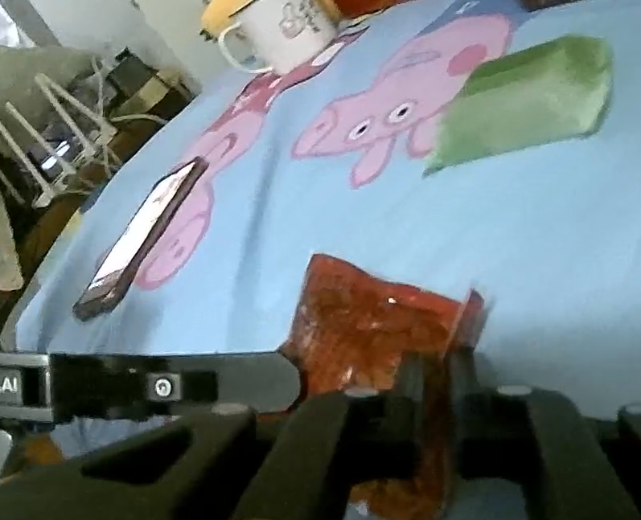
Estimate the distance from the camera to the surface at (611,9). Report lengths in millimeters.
approx. 262 mm

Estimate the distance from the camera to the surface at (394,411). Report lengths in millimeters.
approx. 97 mm

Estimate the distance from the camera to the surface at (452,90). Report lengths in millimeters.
approx. 313 mm

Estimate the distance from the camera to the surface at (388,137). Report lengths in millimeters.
approx. 322 mm

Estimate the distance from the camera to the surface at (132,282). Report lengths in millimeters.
approx. 452 mm

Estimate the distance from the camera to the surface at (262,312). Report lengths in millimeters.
approx. 284 mm

